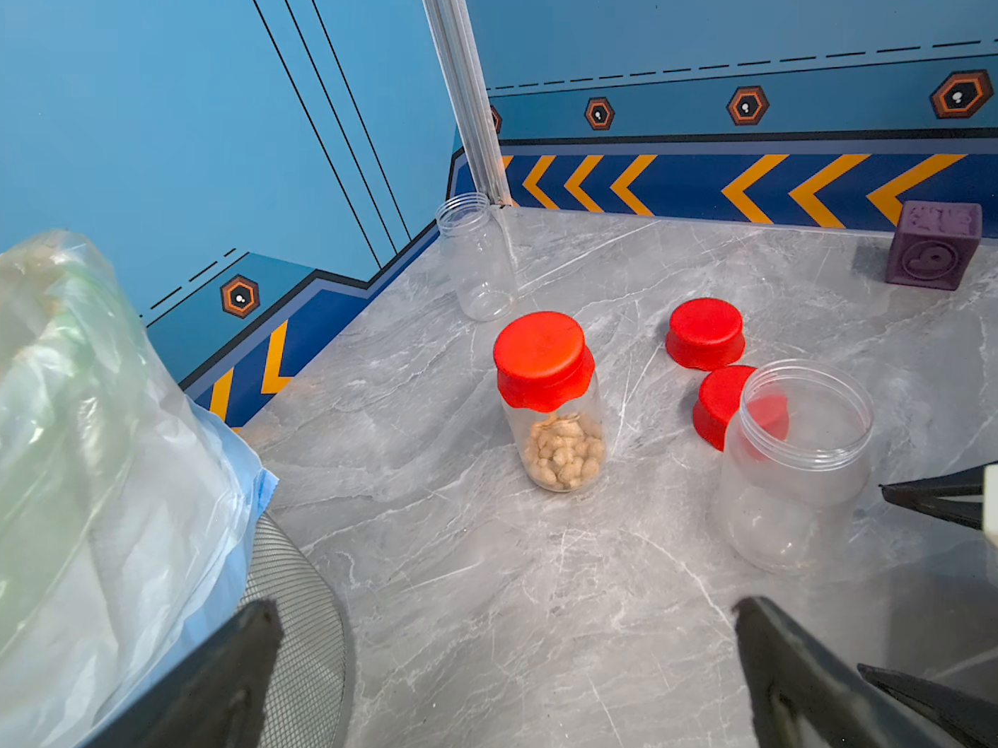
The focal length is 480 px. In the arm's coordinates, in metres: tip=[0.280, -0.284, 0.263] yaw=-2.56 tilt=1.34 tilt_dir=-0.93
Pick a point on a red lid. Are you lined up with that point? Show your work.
Red lid: pixel (547, 367)
Spot straight below the gripper: below the picture
Error right in the picture ≈ -0.003 m
Error up in the picture ≈ 0.194 m
Picture right, in the arm's axes = (cos(yaw), sin(yaw)) = (cos(-2.56), sin(-2.56)) = (-0.836, -0.549)
Picture up, in the arm's axes = (-sin(yaw), cos(yaw)) = (0.549, -0.836)
Move = error right × picture right + error up × picture up = -0.003 × (-0.836, -0.549) + 0.194 × (0.549, -0.836) = (0.109, -0.161) m
Target = tip + move = (0.280, -0.284) + (0.109, -0.161) = (0.389, -0.445) m
Length of the move = √(0.109² + (-0.161)²) = 0.194 m
Lined up (within 0.02 m)? 0.194 ≥ 0.02, so no
